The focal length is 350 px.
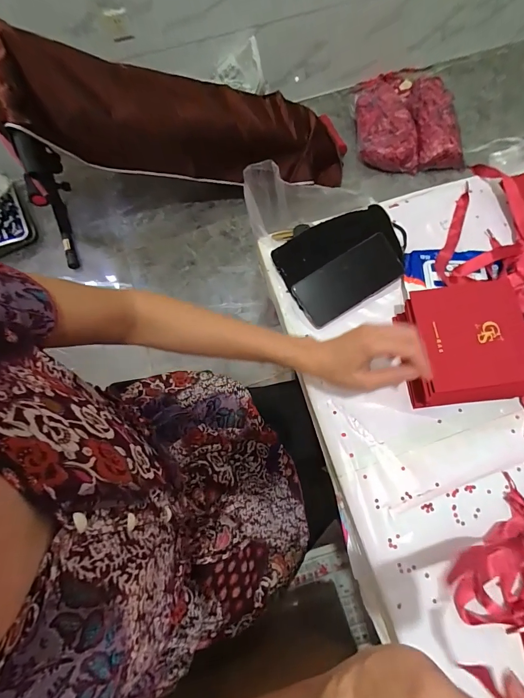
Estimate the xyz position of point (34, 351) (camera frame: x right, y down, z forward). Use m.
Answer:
(-0.177, 0.001, 0.290)

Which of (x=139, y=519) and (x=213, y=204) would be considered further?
(x=213, y=204)

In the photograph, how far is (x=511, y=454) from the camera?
43.7cm

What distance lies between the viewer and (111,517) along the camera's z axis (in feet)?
0.864

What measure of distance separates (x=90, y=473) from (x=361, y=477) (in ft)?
1.090

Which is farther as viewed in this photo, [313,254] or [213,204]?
[213,204]

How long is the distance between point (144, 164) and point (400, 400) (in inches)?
49.29

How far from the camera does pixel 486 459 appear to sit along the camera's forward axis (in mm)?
441

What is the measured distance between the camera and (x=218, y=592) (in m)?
0.460

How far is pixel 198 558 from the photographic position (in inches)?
17.11

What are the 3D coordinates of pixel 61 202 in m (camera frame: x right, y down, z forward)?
(-0.861, -0.640, 1.579)

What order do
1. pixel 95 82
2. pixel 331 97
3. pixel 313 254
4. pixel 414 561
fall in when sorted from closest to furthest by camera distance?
pixel 414 561 → pixel 313 254 → pixel 95 82 → pixel 331 97

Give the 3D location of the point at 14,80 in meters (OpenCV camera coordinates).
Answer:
(-0.740, -0.814, 1.098)

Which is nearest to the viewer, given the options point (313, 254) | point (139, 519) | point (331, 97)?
point (139, 519)

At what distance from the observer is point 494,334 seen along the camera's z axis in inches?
16.62

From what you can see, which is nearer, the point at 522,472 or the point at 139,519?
the point at 139,519

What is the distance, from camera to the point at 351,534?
46.6 cm

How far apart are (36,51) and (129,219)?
725mm

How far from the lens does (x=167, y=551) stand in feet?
1.076

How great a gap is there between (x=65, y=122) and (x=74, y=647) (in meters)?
1.414

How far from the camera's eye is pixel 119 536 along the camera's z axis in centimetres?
26.5

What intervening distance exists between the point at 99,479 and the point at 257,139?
1492 millimetres

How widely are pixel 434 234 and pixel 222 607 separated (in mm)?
633
